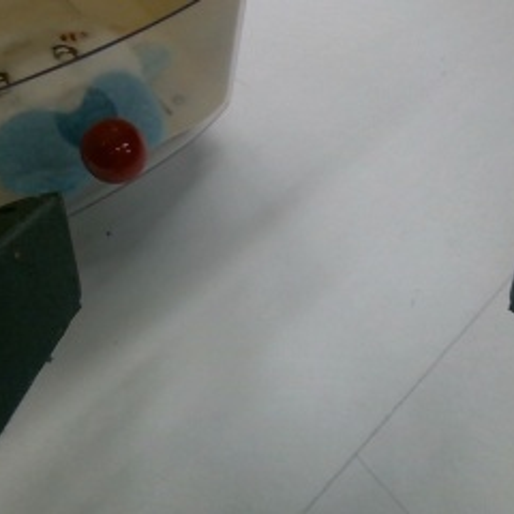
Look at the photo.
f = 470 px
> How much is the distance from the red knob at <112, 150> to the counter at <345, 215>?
About 0.11 metres
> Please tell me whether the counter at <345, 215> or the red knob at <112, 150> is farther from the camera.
The counter
